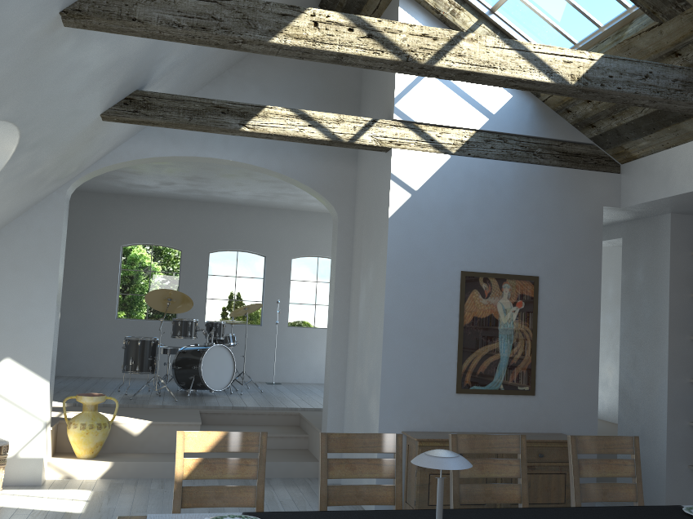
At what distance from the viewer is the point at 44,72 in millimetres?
4258

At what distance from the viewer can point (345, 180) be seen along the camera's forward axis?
7.36 meters

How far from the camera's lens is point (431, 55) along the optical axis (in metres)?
4.18

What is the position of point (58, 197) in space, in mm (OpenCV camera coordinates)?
(-2648, -574, 6742)

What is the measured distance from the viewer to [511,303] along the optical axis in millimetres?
6298

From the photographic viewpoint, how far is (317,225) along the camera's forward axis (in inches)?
494

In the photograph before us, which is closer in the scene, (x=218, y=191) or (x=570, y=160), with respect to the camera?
(x=570, y=160)

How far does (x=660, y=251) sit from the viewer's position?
22.4 feet

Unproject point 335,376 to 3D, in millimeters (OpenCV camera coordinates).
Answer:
(-104, 1165, 7199)

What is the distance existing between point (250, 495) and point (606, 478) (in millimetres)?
4995

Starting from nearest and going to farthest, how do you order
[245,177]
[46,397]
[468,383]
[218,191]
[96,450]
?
[468,383]
[46,397]
[96,450]
[245,177]
[218,191]

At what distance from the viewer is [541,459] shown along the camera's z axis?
590 cm

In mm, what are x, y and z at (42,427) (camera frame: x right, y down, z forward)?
(-2726, 1507, 6572)

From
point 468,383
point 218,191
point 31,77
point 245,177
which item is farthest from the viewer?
point 218,191

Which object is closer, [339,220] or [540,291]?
[540,291]

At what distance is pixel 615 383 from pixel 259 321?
587 centimetres

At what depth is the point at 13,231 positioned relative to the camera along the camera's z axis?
6635mm

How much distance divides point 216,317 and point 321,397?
2.89 m

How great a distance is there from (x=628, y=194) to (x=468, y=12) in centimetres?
218

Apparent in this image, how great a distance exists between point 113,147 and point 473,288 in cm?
354

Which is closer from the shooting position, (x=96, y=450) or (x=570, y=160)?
(x=570, y=160)

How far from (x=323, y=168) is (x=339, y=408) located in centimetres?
241

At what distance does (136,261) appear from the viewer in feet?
39.1
